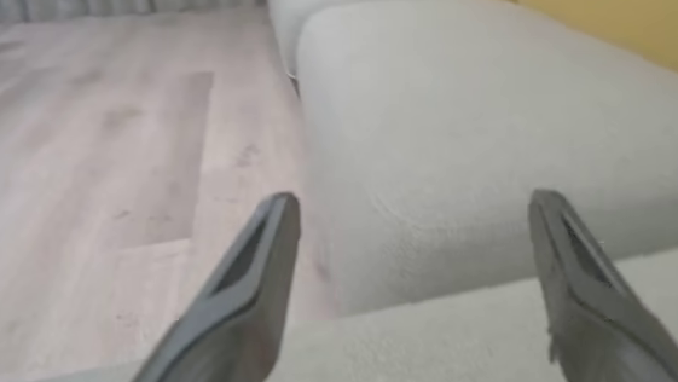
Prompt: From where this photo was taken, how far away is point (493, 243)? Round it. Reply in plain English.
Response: Point (493, 243) is at a depth of 0.53 meters.

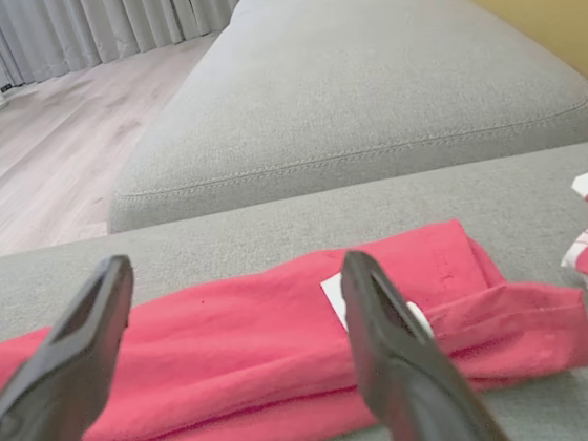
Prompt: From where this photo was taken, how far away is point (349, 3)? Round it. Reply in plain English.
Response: Point (349, 3) is at a depth of 1.06 meters.

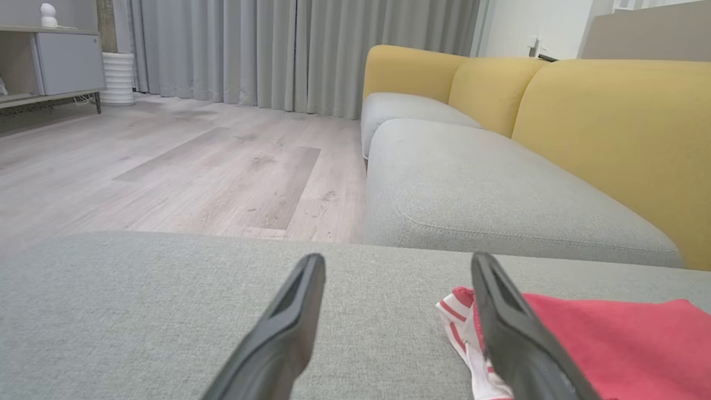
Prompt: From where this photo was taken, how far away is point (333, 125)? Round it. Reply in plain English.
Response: Point (333, 125) is at a depth of 3.20 meters.

